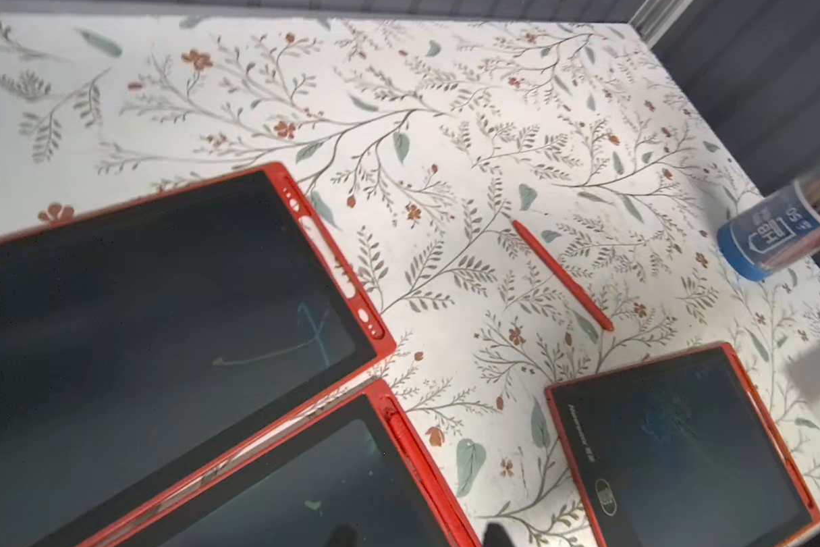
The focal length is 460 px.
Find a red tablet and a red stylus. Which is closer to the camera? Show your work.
Red tablet: at (693, 490), depth ≈ 32.1 cm
Red stylus: at (531, 240), depth ≈ 36.9 cm
Depths: 32.1 < 36.9
Closer to the camera: red tablet
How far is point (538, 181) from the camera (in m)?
0.411
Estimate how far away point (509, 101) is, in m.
0.449
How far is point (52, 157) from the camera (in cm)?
25.1
